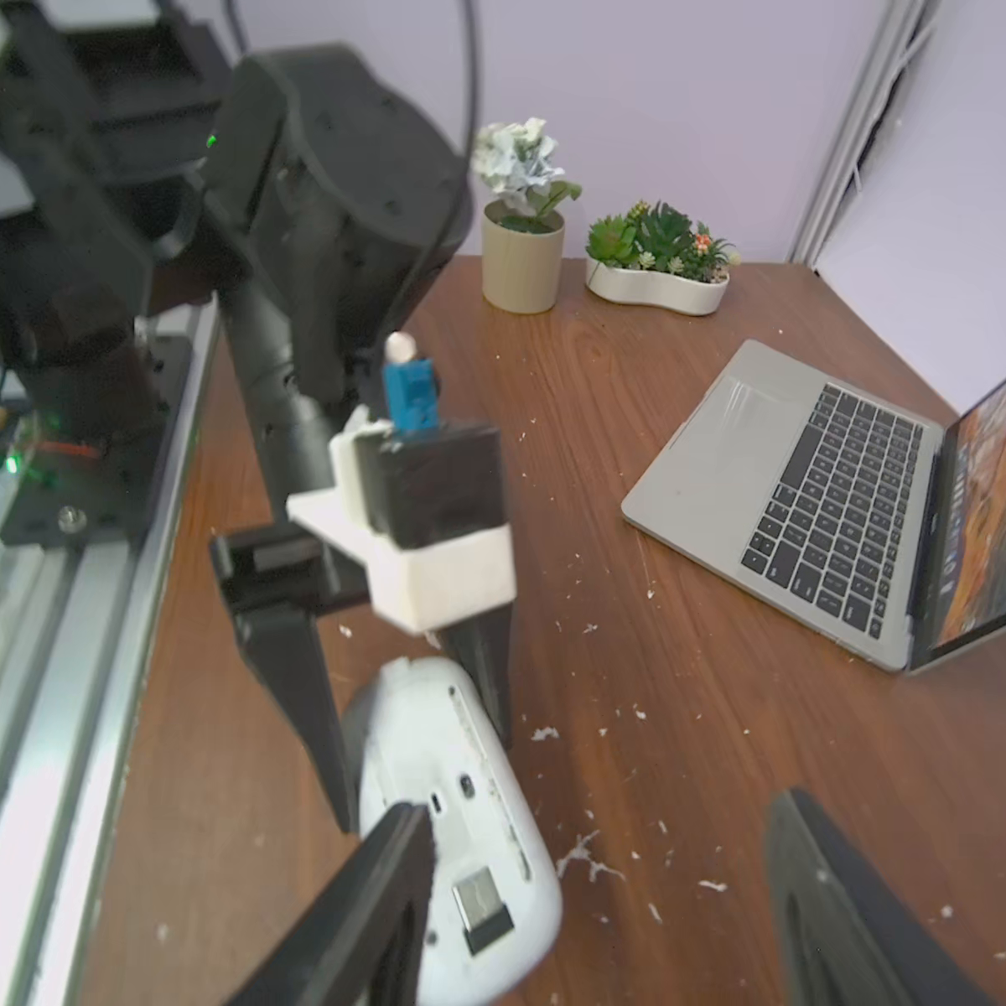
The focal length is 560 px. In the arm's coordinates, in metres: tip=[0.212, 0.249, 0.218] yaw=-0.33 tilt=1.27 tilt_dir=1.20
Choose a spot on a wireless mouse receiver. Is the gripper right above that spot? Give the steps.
Wireless mouse receiver: at (487, 913)
Going straight down, the gripper lands at: (537, 964)
Gap right in the image ~ -0.017 m
Gap up in the image ~ 0.011 m
Image right, in the arm's axes = (cos(yaw), sin(yaw)) = (cos(-0.33), sin(-0.33)) = (0.946, -0.324)
Image up, in the arm's axes = (-sin(yaw), cos(yaw)) = (0.324, 0.946)
Move = gap right * image right + gap up * image up = -0.017 * (0.946, -0.324) + 0.011 * (0.324, 0.946) = (-0.013, 0.016) m
Goal = tip + move = (0.212, 0.249) + (-0.013, 0.016) = (0.199, 0.265) m
Distance to move = sqrt((-0.013)**2 + 0.016**2) = 0.021 m
Lined up (within 0.02 m)? 0.021 >= 0.02, so no
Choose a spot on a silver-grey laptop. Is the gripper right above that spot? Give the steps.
Silver-grey laptop: at (796, 487)
Going straight down, the gripper lands at: (537, 964)
Gap right in the image ~ 0.198 m
Gap up in the image ~ 0.308 m
Image right, in the arm's axes = (cos(yaw), sin(yaw)) = (cos(-0.33), sin(-0.33)) = (0.946, -0.324)
Image up, in the arm's axes = (-sin(yaw), cos(yaw)) = (0.324, 0.946)
Move = gap right * image right + gap up * image up = 0.198 * (0.946, -0.324) + 0.308 * (0.324, 0.946) = (0.287, 0.227) m
Goal = tip + move = (0.212, 0.249) + (0.287, 0.227) = (0.499, 0.476) m
Distance to move = sqrt(0.287**2 + 0.227**2) = 0.366 m
Lined up (within 0.02 m)? 0.366 >= 0.02, so no
